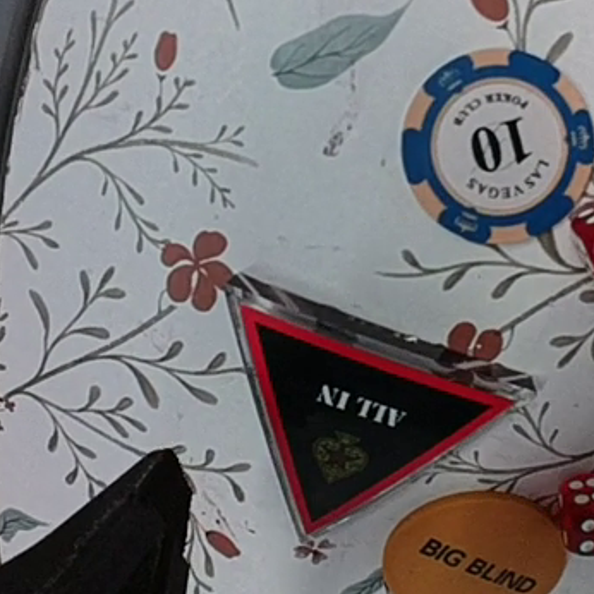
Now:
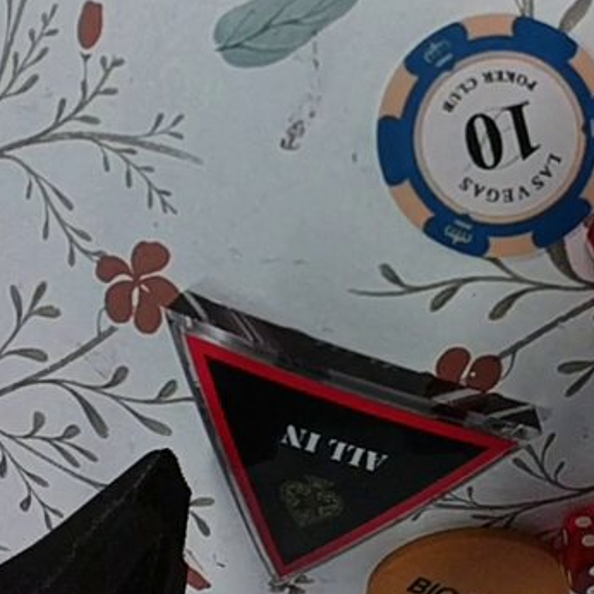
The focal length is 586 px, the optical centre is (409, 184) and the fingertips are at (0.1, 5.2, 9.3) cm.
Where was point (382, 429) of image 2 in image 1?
[401, 388]
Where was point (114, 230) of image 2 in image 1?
[179, 222]
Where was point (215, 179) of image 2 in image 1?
[268, 179]
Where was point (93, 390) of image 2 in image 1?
[149, 364]
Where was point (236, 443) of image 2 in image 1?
[278, 405]
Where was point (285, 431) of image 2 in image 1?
[320, 391]
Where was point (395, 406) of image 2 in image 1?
[413, 366]
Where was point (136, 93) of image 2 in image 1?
[204, 108]
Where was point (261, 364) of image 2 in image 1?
[302, 330]
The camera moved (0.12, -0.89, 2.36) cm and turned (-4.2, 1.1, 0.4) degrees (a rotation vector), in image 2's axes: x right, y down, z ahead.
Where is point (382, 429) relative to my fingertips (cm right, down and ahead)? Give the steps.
Match in image 1: (401, 388)
Lens distortion: noticeable, but triangulation still works here
Without the rotation = (401, 388) rotated by (4.2, -1.1, -0.4) degrees = (391, 341)
Shift in y = 341 - 429 = -88 px
Pixels from centre = 341 - 184 = 157 px
Depth = (focal length * move down - pixels from centre * move ahead) / shift = (586 * (-0.89) - 157 * 2.36) / (-88) = (-521.54 - 370.52) / (-88) = -892.06 / (-88) = 10.1 cm
Right of the camera ~ -0.5 cm
Down from the camera ~ 4.5 cm
From the fingertips = (right, down, depth) - fingertips = (-0.5, 4.5, 10.1) - (0.1, 5.2, 9.3) = (-0.6, -0.7, 0.8) cm
Between the fingers? maybe
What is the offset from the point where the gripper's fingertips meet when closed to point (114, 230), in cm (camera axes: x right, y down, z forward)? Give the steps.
Match in image 1: (179, 222)
Lens distortion: too large to triangulate
Depth ~ 9.9 cm
Right of the camera ~ -5.4 cm
Down from the camera ~ 0.8 cm
From the fingertips = (right, down, depth) - fingertips = (-5.4, 0.8, 9.9) - (0.1, 5.2, 9.3) = (-5.5, -4.4, 0.6) cm
Between the fingers? no
